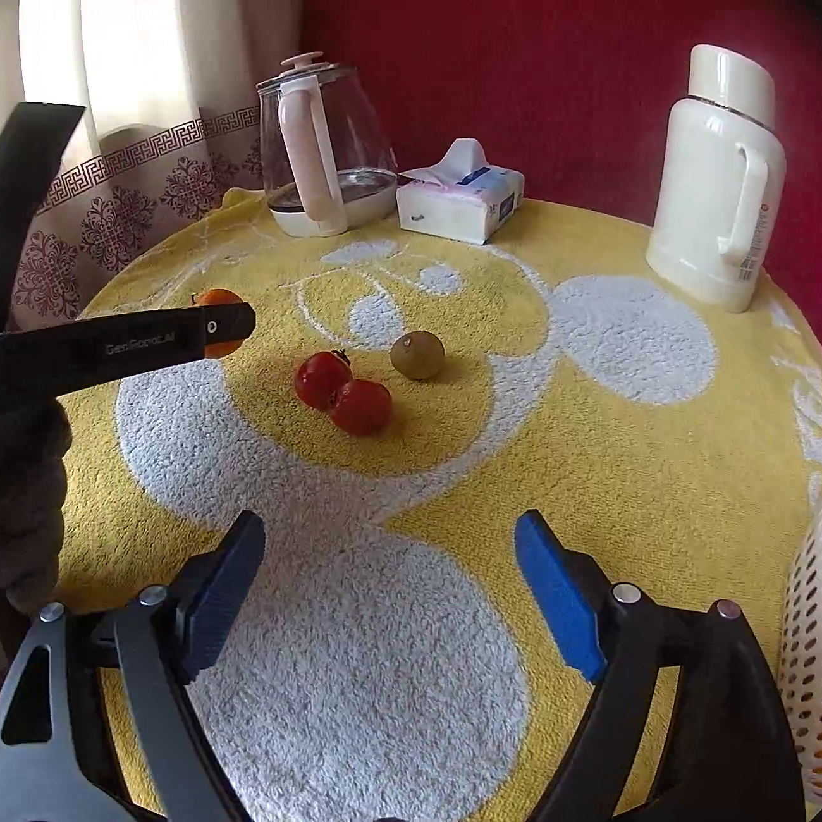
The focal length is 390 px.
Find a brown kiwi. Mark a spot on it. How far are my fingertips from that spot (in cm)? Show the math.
Where the fingertips would meet: at (389, 521), depth ~ 12.9 cm
Brown kiwi: at (418, 356), depth ~ 19.8 cm
Ahead = object depth - fingertip depth = 19.8 - 12.9 = 6.9 cm
Right of the fingertips ~ 1.5 cm
Down from the fingertips ~ -6.6 cm
Straight-line distance = sqrt(ahead**2 + right**2 + down**2) = sqrt(6.9**2 + 1.5**2 + (-6.6)**2) = 9.7 cm
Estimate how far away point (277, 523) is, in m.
0.159
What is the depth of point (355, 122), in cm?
31.7
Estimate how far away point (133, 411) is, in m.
0.218
